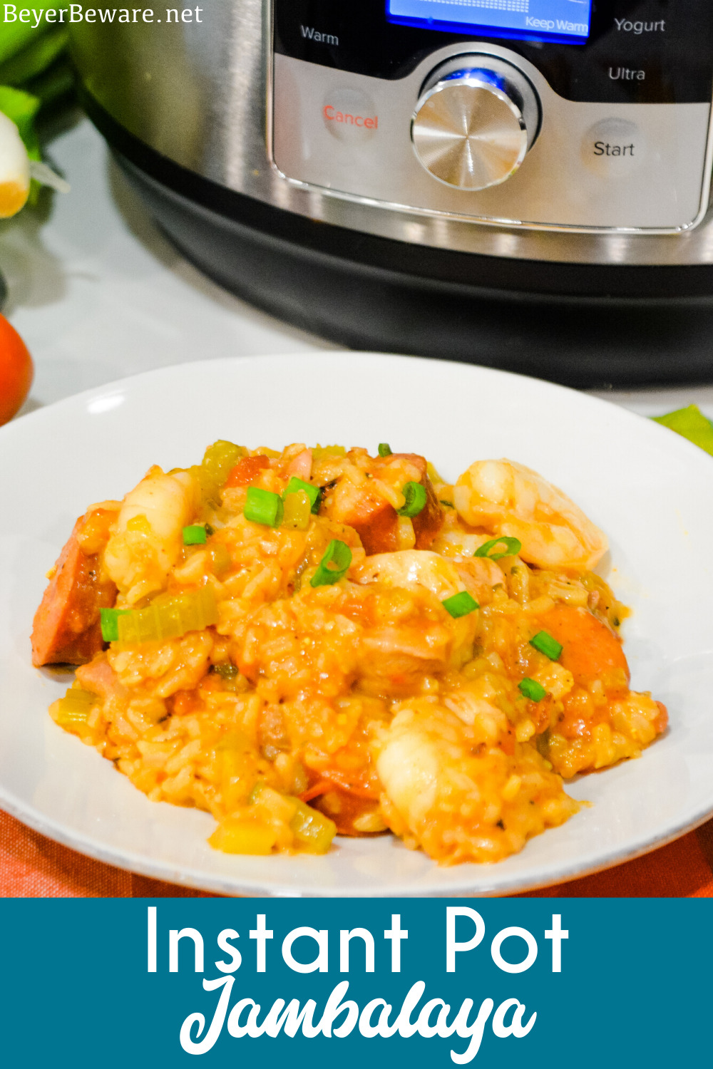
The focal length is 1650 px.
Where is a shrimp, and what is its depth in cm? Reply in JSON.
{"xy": [464, 786], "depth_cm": 40.0}
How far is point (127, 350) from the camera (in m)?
0.622
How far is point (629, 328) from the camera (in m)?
0.552
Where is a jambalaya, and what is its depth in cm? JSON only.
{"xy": [344, 647], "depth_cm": 42.3}
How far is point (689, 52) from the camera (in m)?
0.484
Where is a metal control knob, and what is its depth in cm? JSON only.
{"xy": [475, 122], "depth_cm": 49.2}
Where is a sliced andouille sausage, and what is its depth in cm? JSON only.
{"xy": [73, 604], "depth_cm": 44.1}
